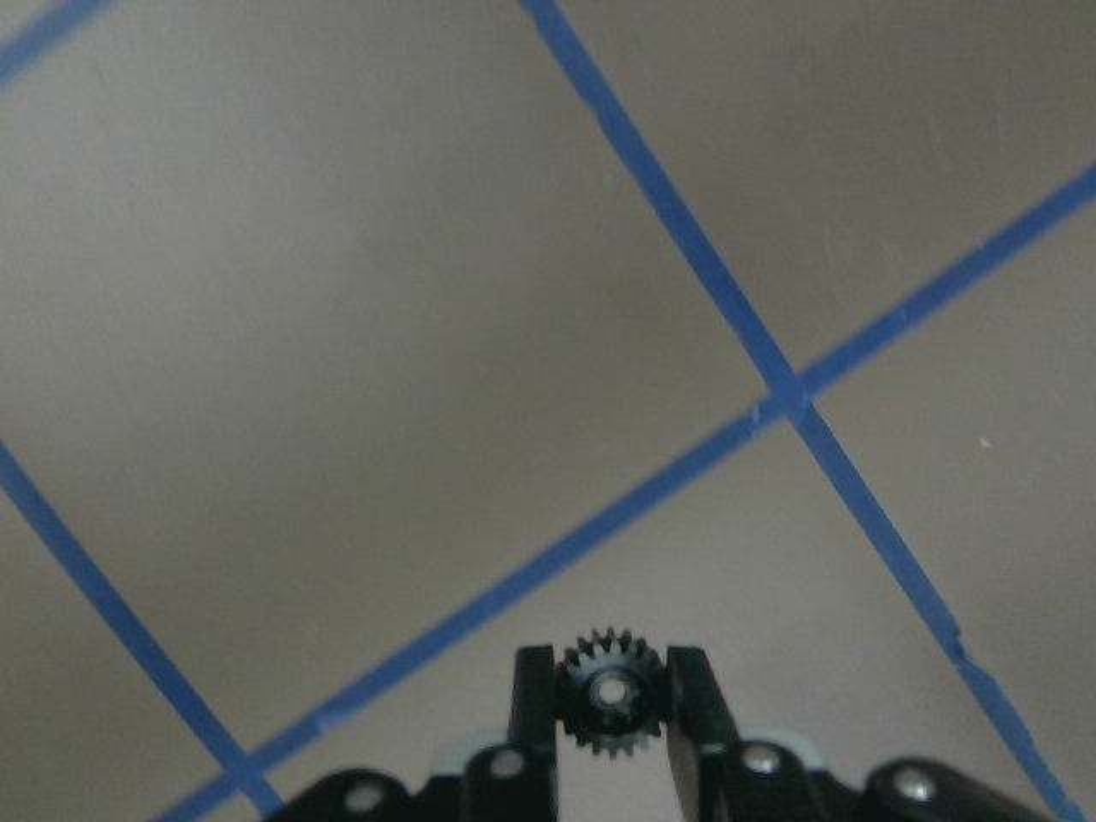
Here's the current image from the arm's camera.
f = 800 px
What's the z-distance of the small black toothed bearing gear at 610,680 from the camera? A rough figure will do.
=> 15cm
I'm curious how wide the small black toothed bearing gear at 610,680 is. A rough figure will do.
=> 2cm
